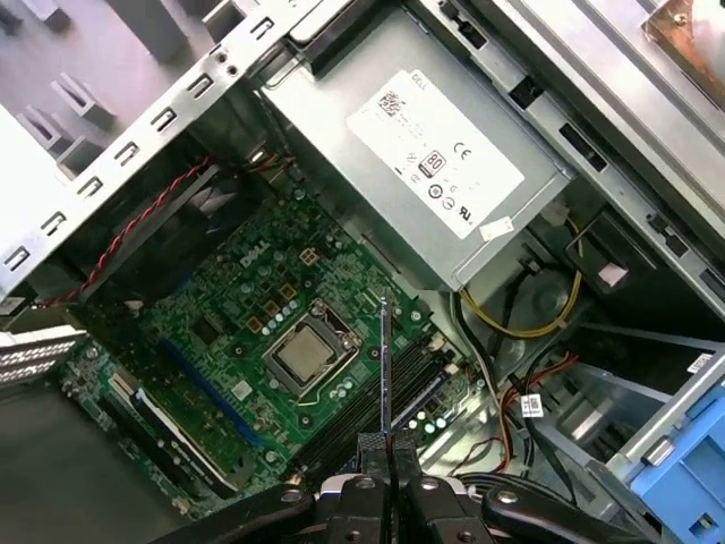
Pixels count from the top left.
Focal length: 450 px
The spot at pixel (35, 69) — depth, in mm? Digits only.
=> 363
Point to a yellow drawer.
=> Not in the image.
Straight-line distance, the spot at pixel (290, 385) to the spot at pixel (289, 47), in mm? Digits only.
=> 235
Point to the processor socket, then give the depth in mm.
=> (304, 355), 344 mm
